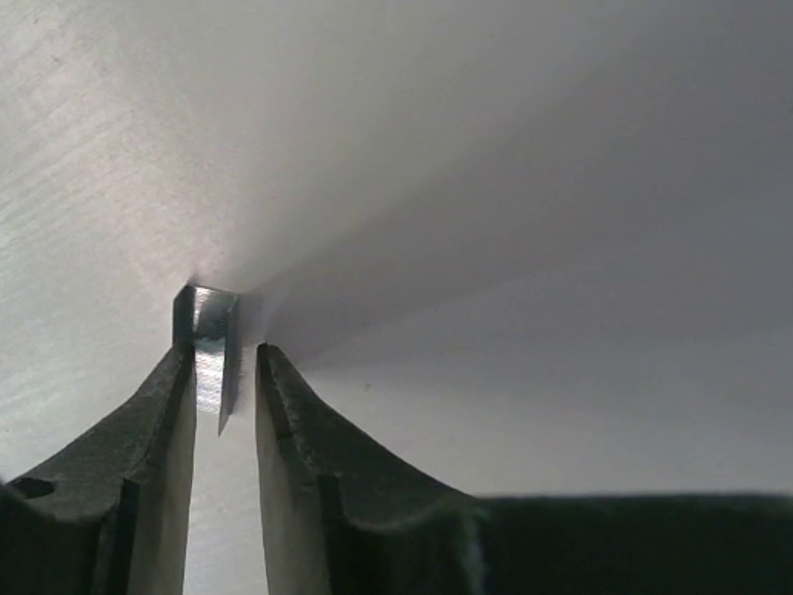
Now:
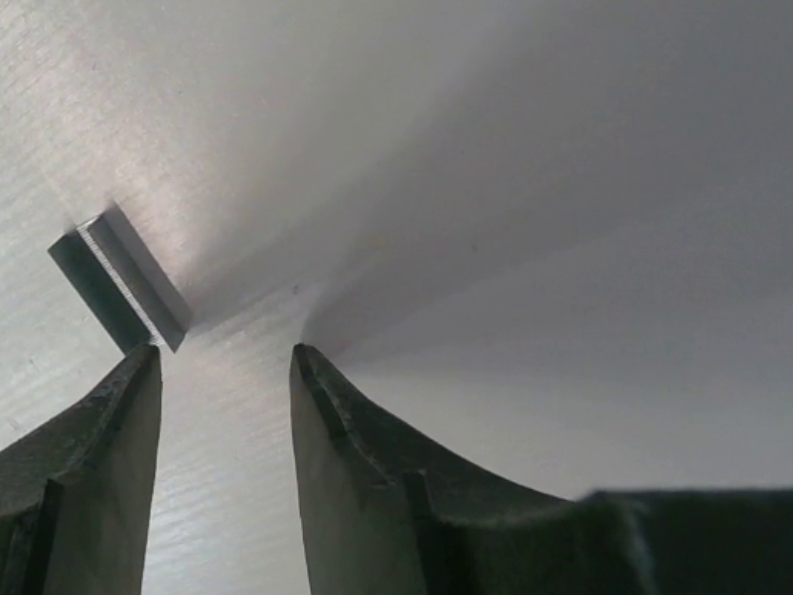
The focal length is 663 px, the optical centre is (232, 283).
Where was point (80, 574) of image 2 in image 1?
on the gripper
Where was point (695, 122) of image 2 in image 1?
[778, 271]
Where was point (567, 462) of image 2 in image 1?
hidden
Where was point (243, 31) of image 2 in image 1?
[347, 147]
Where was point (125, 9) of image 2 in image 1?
[233, 116]
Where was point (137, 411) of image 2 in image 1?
on the gripper
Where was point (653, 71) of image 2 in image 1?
[743, 222]
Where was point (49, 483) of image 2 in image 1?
on the gripper
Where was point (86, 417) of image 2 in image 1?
on the gripper
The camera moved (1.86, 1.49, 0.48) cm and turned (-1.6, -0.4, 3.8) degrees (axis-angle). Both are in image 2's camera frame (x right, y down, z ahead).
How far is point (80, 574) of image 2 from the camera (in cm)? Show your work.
Match in image 1: it moves with the camera, so can't triangulate
Depth: about 6.7 cm
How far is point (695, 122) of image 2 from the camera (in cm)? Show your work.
Match in image 1: (778, 271)
Lens distortion: too large to triangulate
Depth: about 10.6 cm
